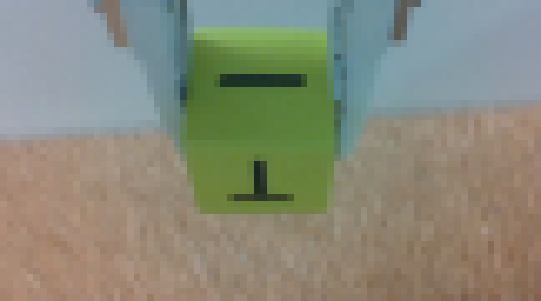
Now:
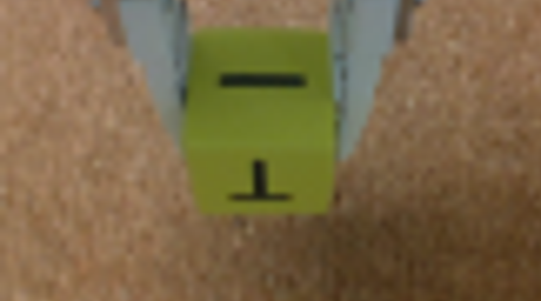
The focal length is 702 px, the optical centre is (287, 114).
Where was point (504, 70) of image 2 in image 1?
[534, 247]
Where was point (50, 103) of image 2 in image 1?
[120, 299]
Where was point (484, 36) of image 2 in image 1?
[511, 215]
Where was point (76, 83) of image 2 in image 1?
[143, 277]
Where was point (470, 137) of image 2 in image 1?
out of view
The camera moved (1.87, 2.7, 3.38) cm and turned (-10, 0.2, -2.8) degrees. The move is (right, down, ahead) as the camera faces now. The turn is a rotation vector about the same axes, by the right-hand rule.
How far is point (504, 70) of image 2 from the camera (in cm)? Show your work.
In image 1: (534, 247)
Lens distortion: small
Without the rotation = (534, 247) rotated by (10, -0.2, 2.8) degrees = (523, 134)
Shift in y = 134 - 70 = 64 px
Pixels from centre = 134 - 114 = 20 px
Depth = (focal length · move down - pixels from centre · move ahead) / shift = (702 · 2.7 - 20 · 3.38) / 64 = (1895.4 - 67.6) / 64 = 1827.8 / 64 = 28.6 cm
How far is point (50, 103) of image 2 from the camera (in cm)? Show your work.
In image 1: (120, 299)
Lens distortion: small
Without the rotation = (120, 299) rotated by (10, -0.2, 2.8) degrees = (117, 165)
Shift in x = 117 - 50 = 67 px
Pixels from centre = 117 - 287 = -170 px
Depth = (focal length · move right - pixels from centre · move ahead) / shift = (702 · 1.87 - (-170) · 3.38) / 67 = (1312.74 - (-574.6)) / 67 = 1887.34 / 67 = 28.2 cm
